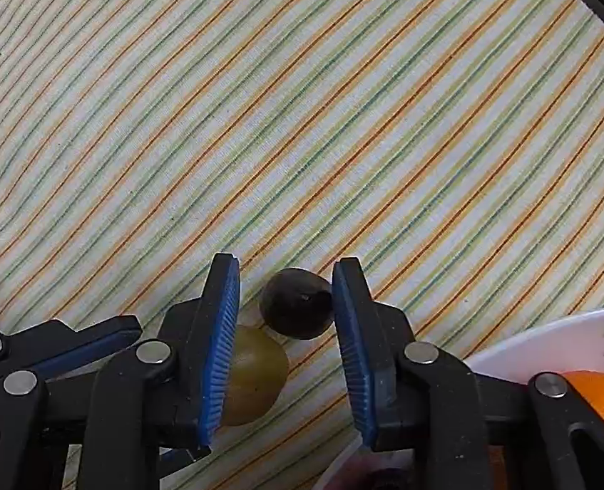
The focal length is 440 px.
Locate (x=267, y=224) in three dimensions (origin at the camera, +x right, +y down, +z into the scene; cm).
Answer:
(-1.1, -0.7, 14.2)

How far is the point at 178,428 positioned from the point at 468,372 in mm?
53

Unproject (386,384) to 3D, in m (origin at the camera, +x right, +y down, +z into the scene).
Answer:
(0.016, 0.027, 0.078)

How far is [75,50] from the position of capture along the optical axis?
0.148 m

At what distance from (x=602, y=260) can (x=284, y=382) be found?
11.6cm

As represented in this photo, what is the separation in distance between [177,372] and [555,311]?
12.1 cm

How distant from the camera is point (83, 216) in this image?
0.150 m

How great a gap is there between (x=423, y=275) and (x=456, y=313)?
1.7 cm

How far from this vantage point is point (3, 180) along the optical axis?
0.154m

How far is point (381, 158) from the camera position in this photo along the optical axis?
0.136 m

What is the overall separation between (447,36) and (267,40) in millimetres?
63

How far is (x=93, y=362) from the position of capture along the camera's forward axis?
120mm

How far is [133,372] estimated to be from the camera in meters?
0.075

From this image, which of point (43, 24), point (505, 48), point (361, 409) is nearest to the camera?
point (361, 409)

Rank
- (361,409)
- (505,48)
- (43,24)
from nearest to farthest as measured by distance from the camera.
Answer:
(361,409) → (505,48) → (43,24)

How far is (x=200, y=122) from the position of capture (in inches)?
5.64

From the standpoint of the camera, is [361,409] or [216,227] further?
[216,227]

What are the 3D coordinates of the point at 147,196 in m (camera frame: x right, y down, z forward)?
(-0.054, -0.016, 0.146)

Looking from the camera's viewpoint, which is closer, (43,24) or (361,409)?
(361,409)

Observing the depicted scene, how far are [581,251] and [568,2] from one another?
0.092 meters

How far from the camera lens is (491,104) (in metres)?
0.131

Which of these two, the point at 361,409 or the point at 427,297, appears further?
the point at 427,297

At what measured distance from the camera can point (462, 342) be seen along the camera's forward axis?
136 millimetres
